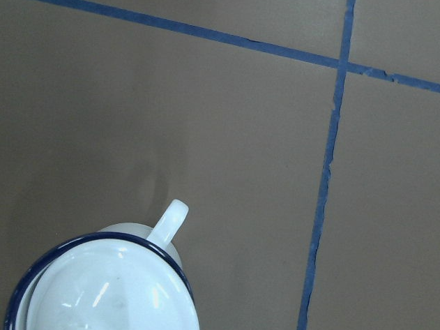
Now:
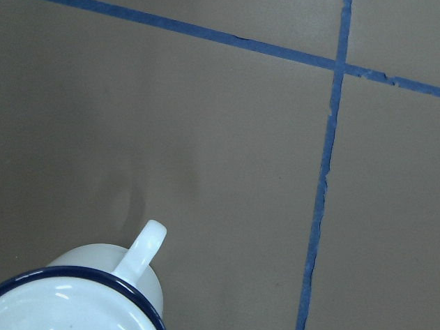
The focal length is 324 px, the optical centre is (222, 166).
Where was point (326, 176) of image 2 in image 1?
[330, 164]
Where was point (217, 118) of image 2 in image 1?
[231, 112]
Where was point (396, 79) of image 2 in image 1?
[395, 76]
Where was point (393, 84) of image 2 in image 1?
[393, 80]
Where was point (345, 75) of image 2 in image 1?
[348, 72]
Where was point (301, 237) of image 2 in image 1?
[306, 220]
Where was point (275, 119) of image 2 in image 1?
[283, 113]
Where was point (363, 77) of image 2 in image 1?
[364, 74]
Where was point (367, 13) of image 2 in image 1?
[369, 16]
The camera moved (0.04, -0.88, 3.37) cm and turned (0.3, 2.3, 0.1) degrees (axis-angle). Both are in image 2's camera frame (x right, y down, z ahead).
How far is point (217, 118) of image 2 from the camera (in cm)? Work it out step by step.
Match in image 1: (231, 112)
Lens distortion: small
Without the rotation = (231, 112) rotated by (-0.3, -2.3, -0.1) degrees = (218, 114)
Shift in y = 114 - 118 = -4 px, too small to triangulate
Depth: about 27.6 cm
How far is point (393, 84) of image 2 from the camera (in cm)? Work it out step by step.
Match in image 1: (393, 80)
Lens distortion: small
Without the rotation = (393, 80) rotated by (-0.3, -2.3, -0.1) degrees = (376, 83)
Shift in x = 376 - 393 = -17 px
Pixels from centre = 376 - 222 = 154 px
Depth = (focal length * move right - pixels from centre * move ahead) / shift = (324 * 0.04 - 154 * 3.37) / (-17) = (12.96 - 518.98) / (-17) = -506.02 / (-17) = 29.8 cm
